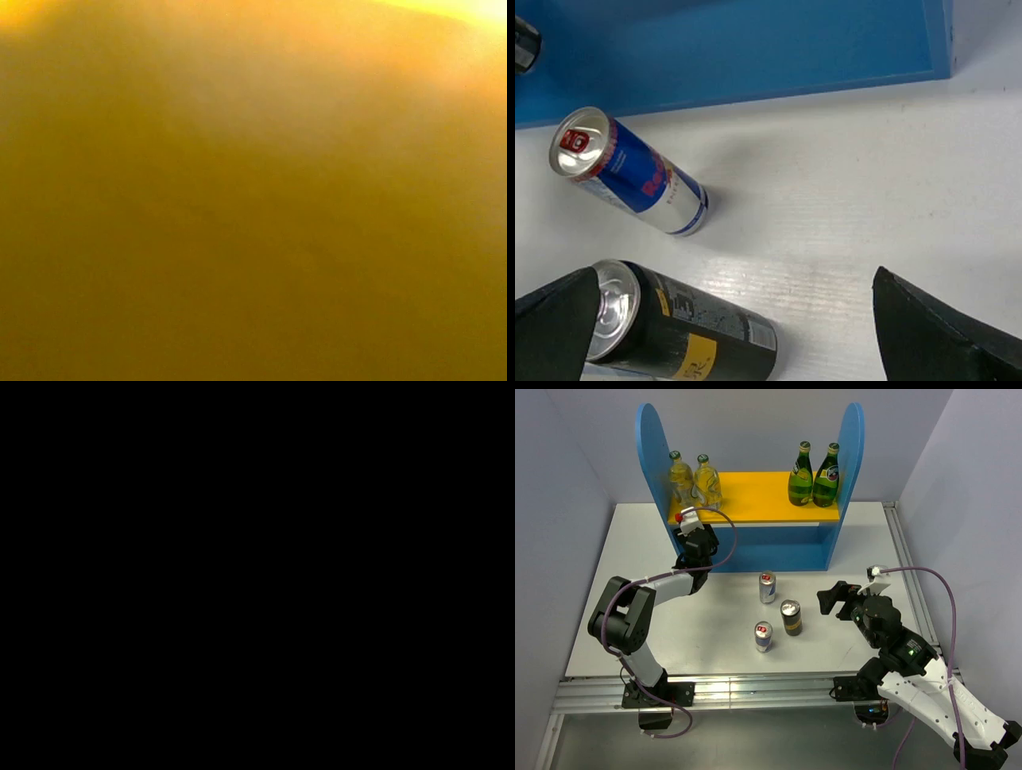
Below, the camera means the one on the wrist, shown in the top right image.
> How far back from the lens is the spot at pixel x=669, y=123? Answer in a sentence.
The camera's distance to the spot at pixel x=669, y=123 comes out to 472 mm.
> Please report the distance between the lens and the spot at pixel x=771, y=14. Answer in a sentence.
From where the picture was taken, the spot at pixel x=771, y=14 is about 459 mm away.
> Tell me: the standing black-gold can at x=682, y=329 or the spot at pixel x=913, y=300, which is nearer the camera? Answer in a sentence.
The standing black-gold can at x=682, y=329 and the spot at pixel x=913, y=300 differ in depth, and the closer of them is the spot at pixel x=913, y=300.
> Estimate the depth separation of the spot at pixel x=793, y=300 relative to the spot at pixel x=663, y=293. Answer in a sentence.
From the viewpoint, the spot at pixel x=793, y=300 is farther than the spot at pixel x=663, y=293 by approximately 112 mm.
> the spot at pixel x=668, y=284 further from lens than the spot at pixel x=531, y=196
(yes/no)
no
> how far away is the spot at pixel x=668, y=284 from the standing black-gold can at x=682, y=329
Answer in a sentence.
The distance separating the standing black-gold can at x=682, y=329 and the spot at pixel x=668, y=284 is roughly 26 mm.
